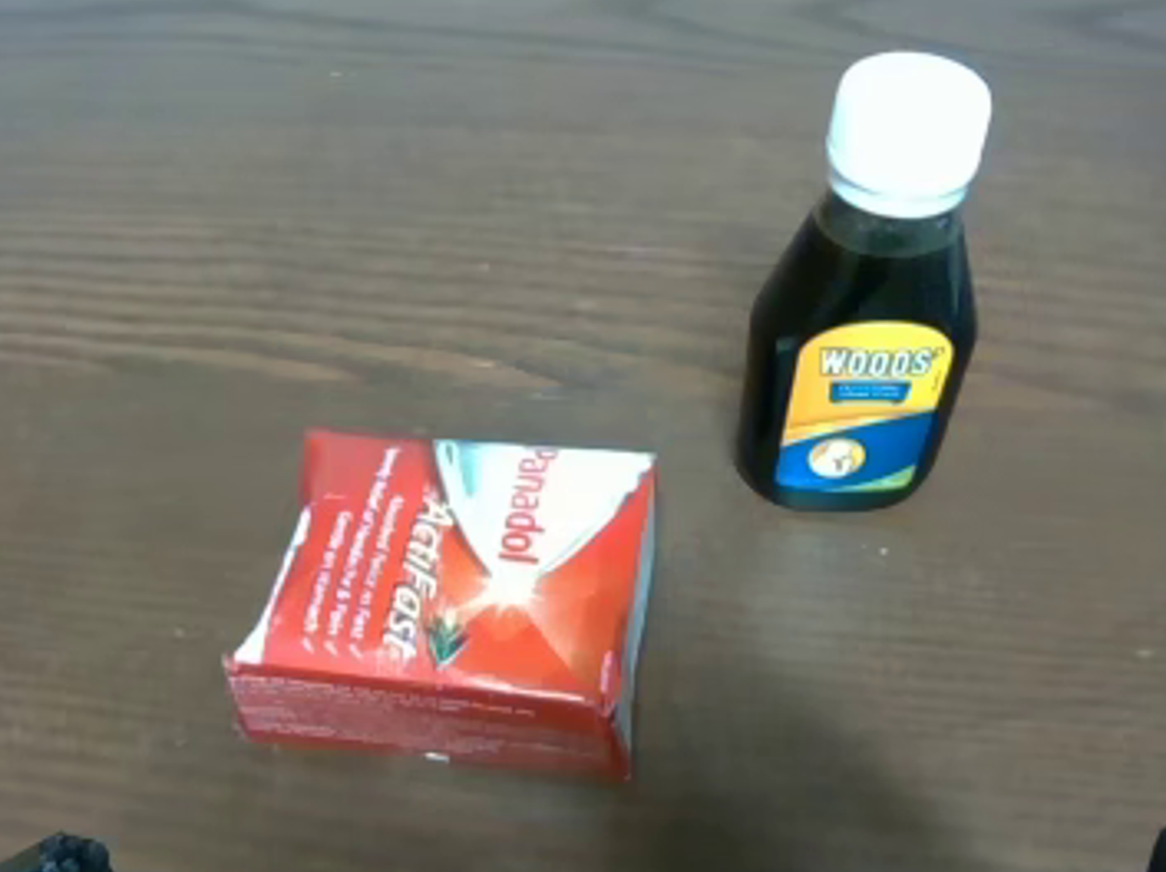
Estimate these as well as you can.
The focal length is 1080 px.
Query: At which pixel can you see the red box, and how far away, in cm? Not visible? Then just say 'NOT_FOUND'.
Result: (447, 599), 22.4 cm
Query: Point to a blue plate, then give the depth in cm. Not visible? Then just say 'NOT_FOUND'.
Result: NOT_FOUND
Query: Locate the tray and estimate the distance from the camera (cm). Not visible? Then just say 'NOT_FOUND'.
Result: NOT_FOUND
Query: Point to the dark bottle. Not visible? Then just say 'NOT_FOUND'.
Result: (867, 289)
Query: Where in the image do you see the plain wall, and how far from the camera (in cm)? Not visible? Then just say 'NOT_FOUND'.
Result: NOT_FOUND
